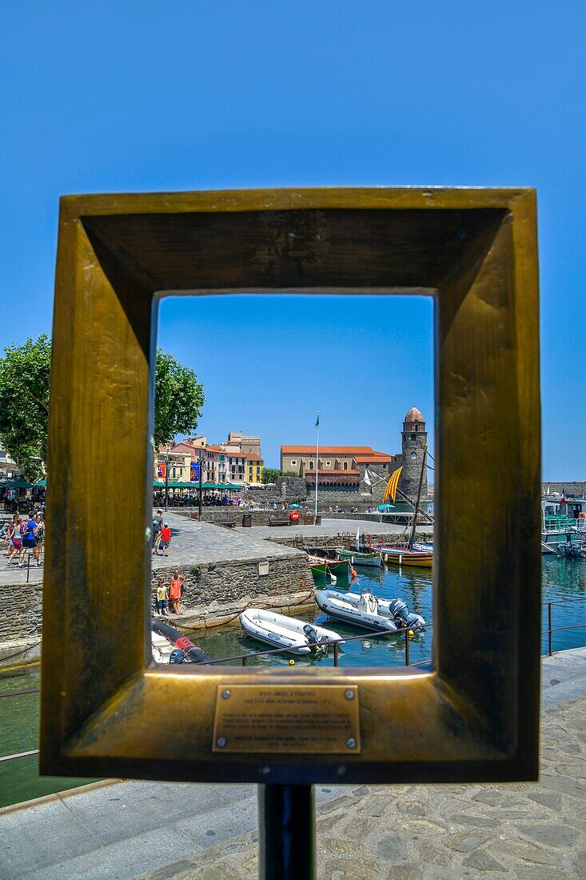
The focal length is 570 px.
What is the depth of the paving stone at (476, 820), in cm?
388.7
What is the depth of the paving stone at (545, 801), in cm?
415.6
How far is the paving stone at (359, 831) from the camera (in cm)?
377.3
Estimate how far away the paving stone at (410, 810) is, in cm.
405.5
